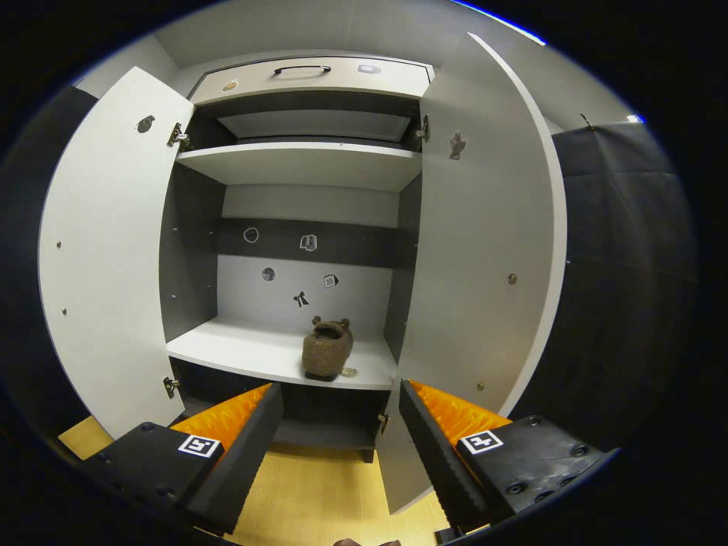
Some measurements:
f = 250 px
[INFO] the spot at pixel 412,428-the cabinet at pixel 305,163 closer to camera: The spot at pixel 412,428.
[INFO] viewer distance to the spot at pixel 285,116: 0.442 m.
[INFO] the spot at pixel 194,434 z-depth: 0.063 m.
